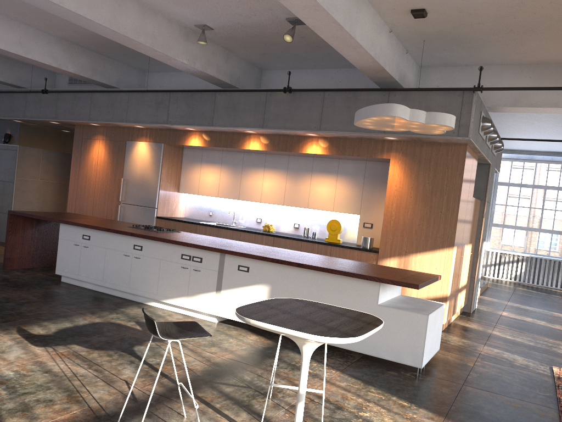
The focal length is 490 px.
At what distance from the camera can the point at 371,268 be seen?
572 centimetres

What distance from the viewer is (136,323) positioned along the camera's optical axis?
18.8ft

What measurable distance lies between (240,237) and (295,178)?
1.42m

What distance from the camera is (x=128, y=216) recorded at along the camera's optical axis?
9.59 m

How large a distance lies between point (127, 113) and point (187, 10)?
327 cm

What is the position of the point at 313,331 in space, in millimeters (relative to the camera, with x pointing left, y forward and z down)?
(-63, 2655, 600)

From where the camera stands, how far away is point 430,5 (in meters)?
5.40

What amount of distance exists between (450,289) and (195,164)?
5.43 meters

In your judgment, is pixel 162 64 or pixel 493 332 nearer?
pixel 493 332

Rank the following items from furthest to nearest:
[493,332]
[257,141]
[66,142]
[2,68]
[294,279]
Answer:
[66,142], [2,68], [257,141], [493,332], [294,279]

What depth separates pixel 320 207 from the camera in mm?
8381

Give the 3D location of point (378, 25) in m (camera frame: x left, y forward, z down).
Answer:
(-0.92, 5.86, -2.37)

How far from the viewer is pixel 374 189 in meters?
7.96

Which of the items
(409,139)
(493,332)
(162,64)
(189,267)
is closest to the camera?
(189,267)

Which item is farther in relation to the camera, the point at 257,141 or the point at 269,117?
the point at 257,141

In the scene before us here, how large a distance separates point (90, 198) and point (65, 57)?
9.51 feet

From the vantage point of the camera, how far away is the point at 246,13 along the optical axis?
20.6ft

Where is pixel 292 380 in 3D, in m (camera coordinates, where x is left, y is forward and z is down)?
(0.09, 4.48, 1.46)

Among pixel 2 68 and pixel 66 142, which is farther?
pixel 66 142

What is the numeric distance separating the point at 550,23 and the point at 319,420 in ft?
16.2

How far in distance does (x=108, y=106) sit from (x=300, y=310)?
7.67 m

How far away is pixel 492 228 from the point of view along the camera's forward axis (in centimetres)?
1528

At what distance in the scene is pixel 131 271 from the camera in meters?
6.74
